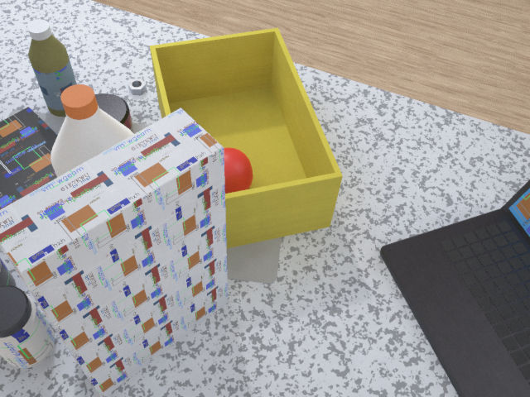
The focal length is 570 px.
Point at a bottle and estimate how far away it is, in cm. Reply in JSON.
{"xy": [50, 65], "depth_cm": 83.6}
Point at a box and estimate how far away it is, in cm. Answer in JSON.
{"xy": [127, 247], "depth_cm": 48.8}
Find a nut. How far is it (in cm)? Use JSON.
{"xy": [138, 84], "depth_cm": 96.7}
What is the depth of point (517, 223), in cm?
81.8
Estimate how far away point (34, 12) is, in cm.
107.3
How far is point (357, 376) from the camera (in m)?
0.697
